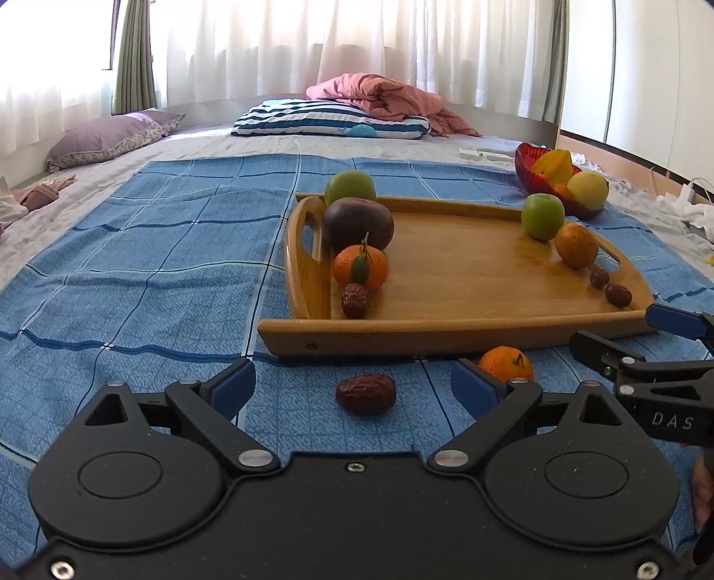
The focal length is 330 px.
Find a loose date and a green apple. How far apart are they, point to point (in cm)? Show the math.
Loose date: at (366, 393), depth ≈ 15.8 cm
Green apple: at (350, 188), depth ≈ 32.8 cm
Offset across the image ≈ 15.0 cm
Depth offset = 32.8 − 15.8 = 17.0 cm
Distance = √(offset across the image² + depth offset²) = √(15.0² + 17.0²) = 22.7 cm
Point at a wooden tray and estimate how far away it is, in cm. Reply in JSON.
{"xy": [446, 328], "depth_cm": 19.0}
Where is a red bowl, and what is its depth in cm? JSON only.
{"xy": [530, 169], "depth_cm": 56.0}
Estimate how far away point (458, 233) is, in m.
0.358
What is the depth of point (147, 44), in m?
1.038
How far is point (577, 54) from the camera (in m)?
1.121
